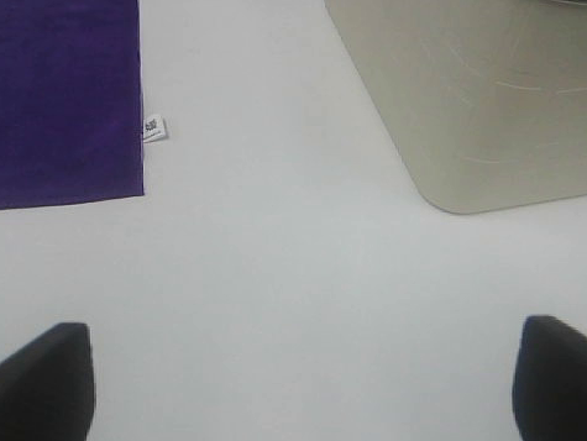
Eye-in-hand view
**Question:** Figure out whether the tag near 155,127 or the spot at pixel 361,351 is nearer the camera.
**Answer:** The spot at pixel 361,351

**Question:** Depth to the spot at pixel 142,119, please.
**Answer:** 492 mm

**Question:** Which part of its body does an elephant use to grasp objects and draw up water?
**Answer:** An elephant uses its trunk for these purposes.

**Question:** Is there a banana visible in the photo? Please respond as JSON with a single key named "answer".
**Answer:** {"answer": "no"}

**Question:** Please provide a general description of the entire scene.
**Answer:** A pale, smooth surface fills most of the view, with a dark purple cloth bearing a small white label at the upper left. A greyish-beige flat item with a rounded corner lies at the upper right. Two dark shapes, most likely the gripper's fingers, appear at the lower left and lower right edges.

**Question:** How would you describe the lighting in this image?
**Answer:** Fairly even and soft

